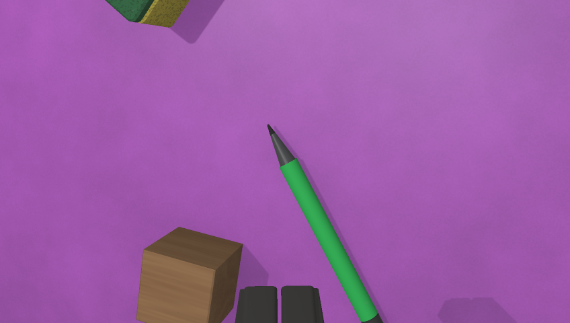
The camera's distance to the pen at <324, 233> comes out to 0.240 m.
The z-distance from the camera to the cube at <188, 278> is 0.233 m.
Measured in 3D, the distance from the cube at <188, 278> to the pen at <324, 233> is 0.067 m.
